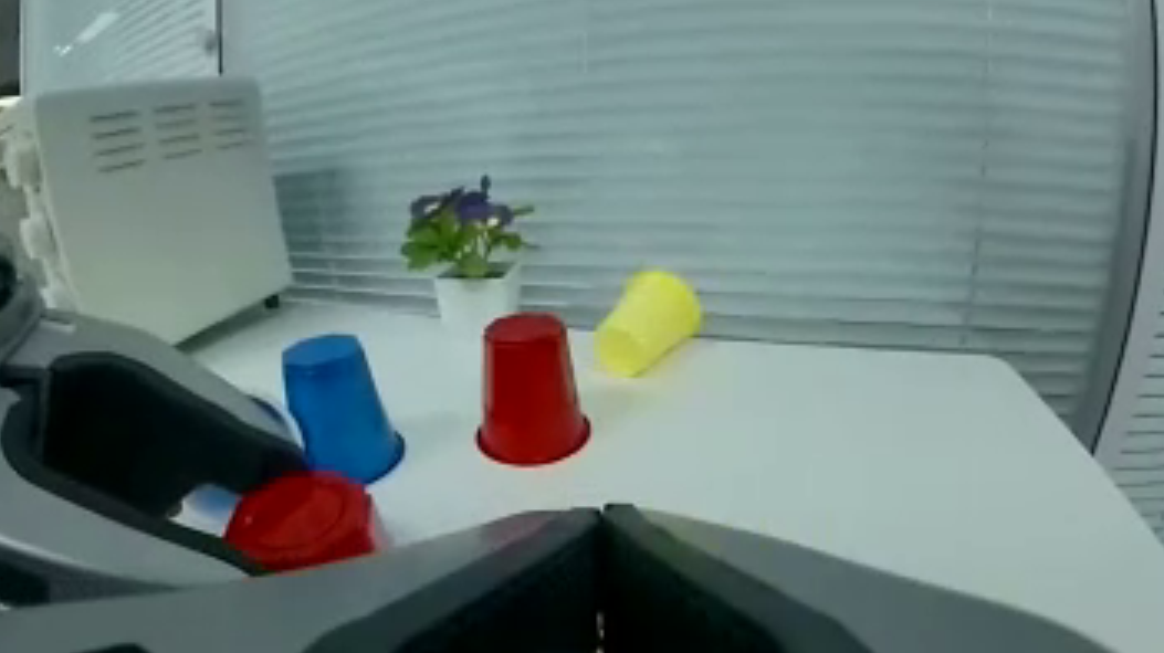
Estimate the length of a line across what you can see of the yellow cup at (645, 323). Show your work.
Actual size ≈ 9.4 cm
Opposite edges: (604, 365), (686, 283)
Size in pixels = sqrt((686 - 604)^2 + (365 - 283)^2) = 116 px
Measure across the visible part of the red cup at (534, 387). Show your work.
Actual size ≈ 5.2 cm
Opposite edges: (485, 387), (575, 387)
Size in pixels = 575 - 485 = 90 px
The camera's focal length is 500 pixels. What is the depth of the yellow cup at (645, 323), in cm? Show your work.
Depth = focal length * actual size / size in pixels = 500 * 9.4 / 116 = 40.5 cm
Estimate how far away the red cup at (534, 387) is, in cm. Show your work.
Depth = focal length * actual size / size in pixels = 500 * 5.2 / 90 = 28.9 cm
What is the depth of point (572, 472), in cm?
27.3
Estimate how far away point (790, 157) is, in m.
0.42
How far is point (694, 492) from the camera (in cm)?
25.3
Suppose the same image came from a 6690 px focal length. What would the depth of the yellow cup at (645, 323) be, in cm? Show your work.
Depth = focal length * actual size / size in pixels = 6690 * 9.4 / 116 = 542.1 cm
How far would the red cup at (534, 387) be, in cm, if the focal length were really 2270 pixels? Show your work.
Depth = focal length * actual size / size in pixels = 2270 * 5.2 / 90 = 131.2 cm
